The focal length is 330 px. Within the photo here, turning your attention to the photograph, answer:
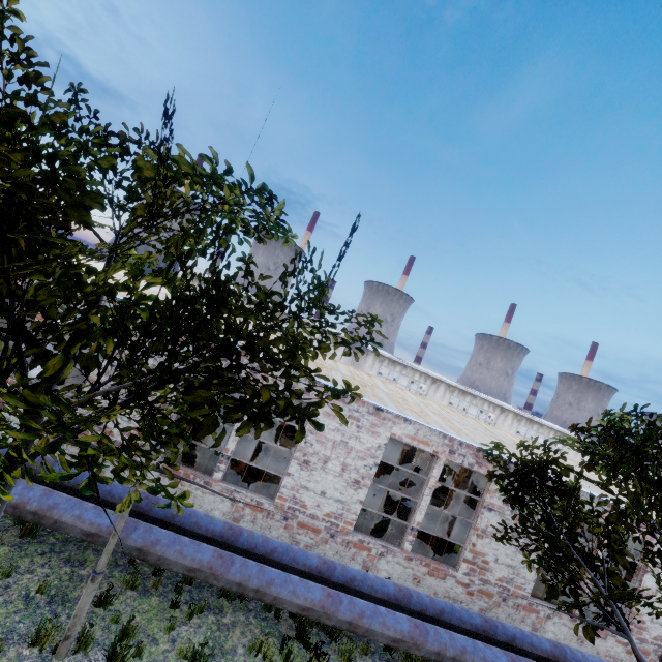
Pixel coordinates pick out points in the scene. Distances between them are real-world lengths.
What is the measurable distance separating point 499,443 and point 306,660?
19.2 feet

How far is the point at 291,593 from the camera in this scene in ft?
21.8

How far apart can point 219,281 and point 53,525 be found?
6717mm

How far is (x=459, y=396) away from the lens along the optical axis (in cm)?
3391

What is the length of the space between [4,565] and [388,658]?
811 centimetres

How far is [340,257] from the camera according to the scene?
419 cm

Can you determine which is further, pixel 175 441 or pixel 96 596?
pixel 96 596

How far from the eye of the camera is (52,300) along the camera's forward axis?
9.30ft

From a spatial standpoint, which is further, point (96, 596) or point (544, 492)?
point (544, 492)

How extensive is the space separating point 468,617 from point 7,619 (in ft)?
30.7

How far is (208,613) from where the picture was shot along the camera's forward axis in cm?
681

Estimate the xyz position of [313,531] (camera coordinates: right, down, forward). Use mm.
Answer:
(-515, 6042, 9992)

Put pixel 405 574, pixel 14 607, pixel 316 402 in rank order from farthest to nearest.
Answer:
pixel 405 574
pixel 14 607
pixel 316 402

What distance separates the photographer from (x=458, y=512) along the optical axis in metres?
13.6

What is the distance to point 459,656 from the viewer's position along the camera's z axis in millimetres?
6961

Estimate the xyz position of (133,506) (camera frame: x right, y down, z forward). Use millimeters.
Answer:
(-4353, 3873, 7312)

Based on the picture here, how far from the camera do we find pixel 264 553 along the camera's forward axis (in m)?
7.58

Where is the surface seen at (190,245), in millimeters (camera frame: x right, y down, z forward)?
(-2503, -1524, 5910)

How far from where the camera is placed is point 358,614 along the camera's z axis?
680 cm

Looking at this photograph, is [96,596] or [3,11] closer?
[3,11]

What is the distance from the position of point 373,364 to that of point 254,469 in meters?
20.4

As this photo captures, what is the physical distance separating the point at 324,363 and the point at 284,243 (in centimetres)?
938

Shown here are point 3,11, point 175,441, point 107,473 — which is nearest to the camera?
point 3,11
